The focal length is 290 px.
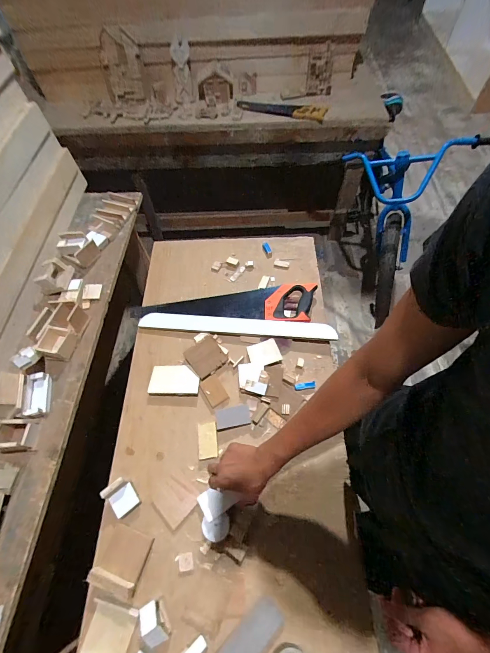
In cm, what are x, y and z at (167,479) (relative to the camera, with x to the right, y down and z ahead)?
(-16.9, 33.1, 63.5)

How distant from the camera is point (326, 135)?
133.2 cm

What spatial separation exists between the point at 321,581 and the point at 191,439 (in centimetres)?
36.9

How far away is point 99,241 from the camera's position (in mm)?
934

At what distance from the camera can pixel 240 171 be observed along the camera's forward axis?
5.227 feet

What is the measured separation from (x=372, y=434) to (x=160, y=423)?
1.509ft

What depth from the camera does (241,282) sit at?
0.868 meters

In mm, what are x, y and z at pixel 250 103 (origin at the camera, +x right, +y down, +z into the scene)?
(26, -1136, 1488)

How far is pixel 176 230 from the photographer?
209.6cm

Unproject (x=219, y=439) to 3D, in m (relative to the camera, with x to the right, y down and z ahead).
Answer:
(-0.058, 0.257, 0.663)

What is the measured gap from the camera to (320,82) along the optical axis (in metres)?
1.436

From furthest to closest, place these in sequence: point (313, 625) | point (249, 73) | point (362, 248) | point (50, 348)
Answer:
point (362, 248), point (249, 73), point (50, 348), point (313, 625)

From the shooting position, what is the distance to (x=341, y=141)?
1.330 metres

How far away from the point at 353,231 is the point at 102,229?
1.604 meters

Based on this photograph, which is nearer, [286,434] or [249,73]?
[286,434]

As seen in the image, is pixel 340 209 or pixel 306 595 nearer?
pixel 306 595

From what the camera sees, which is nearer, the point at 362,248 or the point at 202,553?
the point at 202,553

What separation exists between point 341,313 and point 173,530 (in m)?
1.374

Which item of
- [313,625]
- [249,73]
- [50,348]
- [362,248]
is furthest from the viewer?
[362,248]

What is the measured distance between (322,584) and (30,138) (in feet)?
4.532

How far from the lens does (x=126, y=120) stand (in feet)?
4.800

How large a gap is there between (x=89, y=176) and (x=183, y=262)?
1.229 metres

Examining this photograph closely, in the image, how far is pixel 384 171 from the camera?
139.1 centimetres
